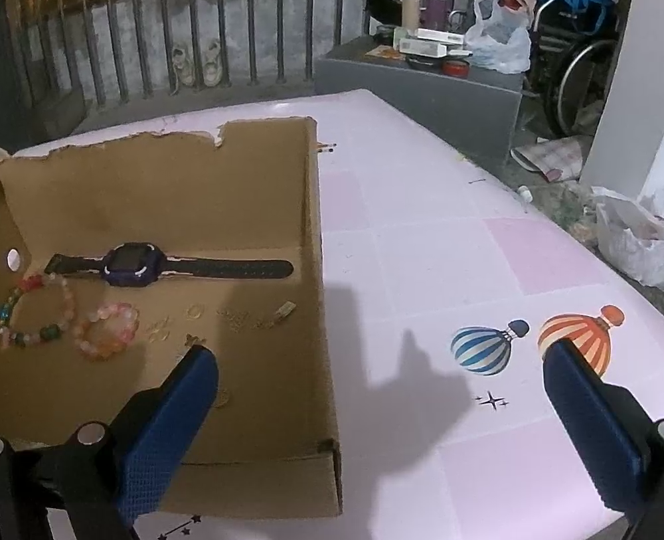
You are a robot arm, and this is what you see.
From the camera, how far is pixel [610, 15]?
0.988 m
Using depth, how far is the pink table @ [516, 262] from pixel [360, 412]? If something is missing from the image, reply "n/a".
0.182 m
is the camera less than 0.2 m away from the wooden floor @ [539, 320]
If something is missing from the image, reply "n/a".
n/a
